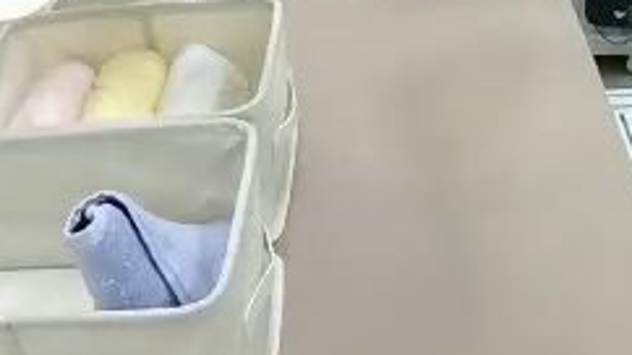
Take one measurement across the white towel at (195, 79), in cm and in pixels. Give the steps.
True size: about 7.7 cm
Endpoints: (168, 79), (244, 79)
Size in the image = 244 - 168 = 76 px
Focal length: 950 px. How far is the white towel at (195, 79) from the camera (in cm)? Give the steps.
Distance = focal length * true size / size in the image = 950 * 7.7 / 76 = 96.2 cm
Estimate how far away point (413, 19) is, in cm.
113.2
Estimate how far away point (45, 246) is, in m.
0.781
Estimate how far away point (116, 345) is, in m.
0.559
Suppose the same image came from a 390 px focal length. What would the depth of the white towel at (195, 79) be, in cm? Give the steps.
Distance = focal length * true size / size in the image = 390 * 7.7 / 76 = 39.5 cm
